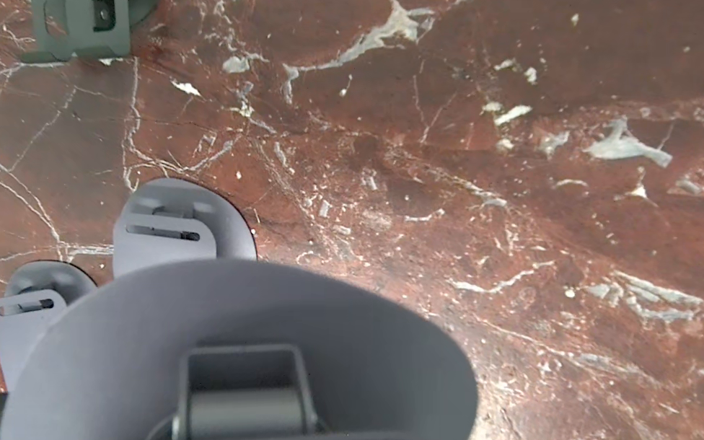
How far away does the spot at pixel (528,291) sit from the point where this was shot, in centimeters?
Around 21.9 cm.

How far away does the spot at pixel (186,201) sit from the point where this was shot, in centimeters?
Around 23.6 cm.

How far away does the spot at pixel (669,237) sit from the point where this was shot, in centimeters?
Around 20.9 cm.

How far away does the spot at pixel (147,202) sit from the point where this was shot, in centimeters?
Around 24.0 cm.

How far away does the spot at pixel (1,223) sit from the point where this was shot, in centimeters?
Around 26.0 cm.

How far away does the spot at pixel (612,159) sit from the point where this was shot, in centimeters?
Around 20.8 cm.

